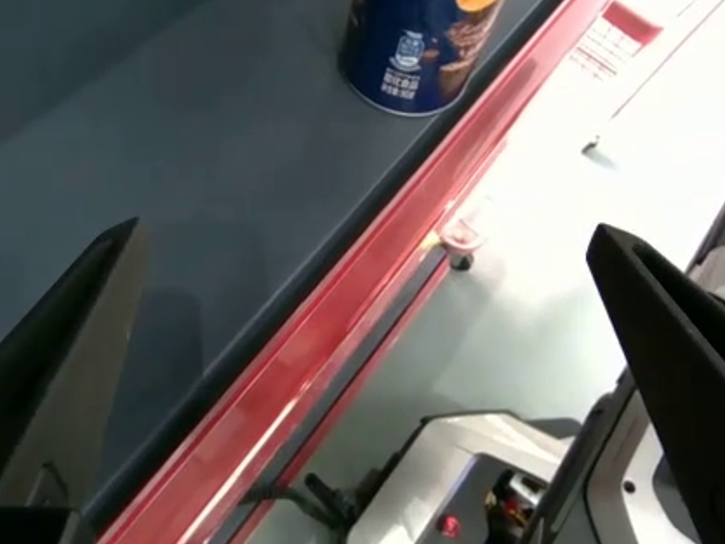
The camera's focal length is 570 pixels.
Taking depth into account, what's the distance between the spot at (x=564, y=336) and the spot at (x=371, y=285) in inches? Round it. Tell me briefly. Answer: Close to 45 inches.
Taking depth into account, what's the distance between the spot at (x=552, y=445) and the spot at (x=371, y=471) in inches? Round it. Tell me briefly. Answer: Close to 13 inches.
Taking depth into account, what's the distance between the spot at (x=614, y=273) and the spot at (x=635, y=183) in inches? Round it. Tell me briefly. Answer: Close to 64 inches.
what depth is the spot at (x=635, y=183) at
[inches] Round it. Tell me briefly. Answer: Depth: 62 inches.
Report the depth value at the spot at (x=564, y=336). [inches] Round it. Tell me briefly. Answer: Roughly 51 inches from the viewpoint.
